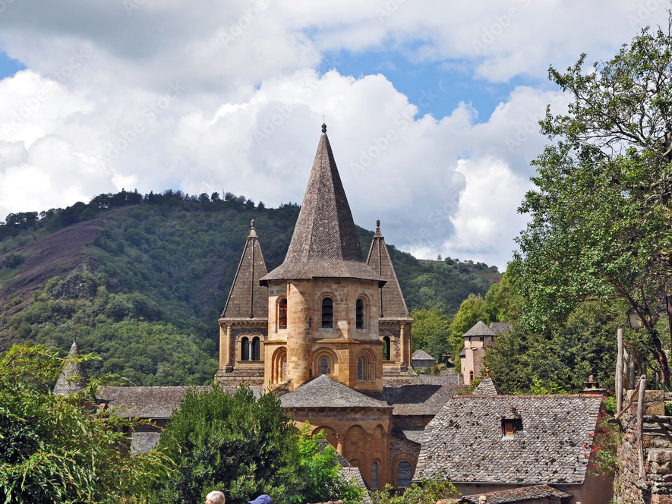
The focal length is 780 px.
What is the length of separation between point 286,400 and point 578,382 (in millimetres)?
19901

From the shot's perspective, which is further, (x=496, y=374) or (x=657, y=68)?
(x=496, y=374)

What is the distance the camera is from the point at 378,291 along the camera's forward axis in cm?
3983

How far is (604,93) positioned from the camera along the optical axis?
2099 centimetres

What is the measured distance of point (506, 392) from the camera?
1887 inches

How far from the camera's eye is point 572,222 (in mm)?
20476

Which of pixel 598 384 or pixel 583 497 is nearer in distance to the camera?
pixel 583 497

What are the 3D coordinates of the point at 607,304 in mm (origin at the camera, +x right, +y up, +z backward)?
(7435, -1444, -21250)

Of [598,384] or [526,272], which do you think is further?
[598,384]

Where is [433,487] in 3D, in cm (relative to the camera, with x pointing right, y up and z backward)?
(266, -644, -2126)

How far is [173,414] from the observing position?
2514 cm

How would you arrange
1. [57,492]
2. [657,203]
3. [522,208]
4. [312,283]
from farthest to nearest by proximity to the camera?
[312,283] > [522,208] > [657,203] > [57,492]

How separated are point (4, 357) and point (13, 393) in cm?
59

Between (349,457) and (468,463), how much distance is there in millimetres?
9097

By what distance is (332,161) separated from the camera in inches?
1628

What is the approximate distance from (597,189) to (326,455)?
12.8 meters

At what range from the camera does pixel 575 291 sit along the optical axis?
19.4m

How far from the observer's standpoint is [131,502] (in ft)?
36.9

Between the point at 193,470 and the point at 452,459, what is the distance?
9546mm

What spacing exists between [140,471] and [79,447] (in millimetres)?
1328

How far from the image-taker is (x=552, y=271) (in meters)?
20.2

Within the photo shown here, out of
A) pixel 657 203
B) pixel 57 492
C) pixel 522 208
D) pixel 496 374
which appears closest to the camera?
pixel 57 492

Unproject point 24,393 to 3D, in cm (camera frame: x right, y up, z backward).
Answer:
(-355, -161, -890)
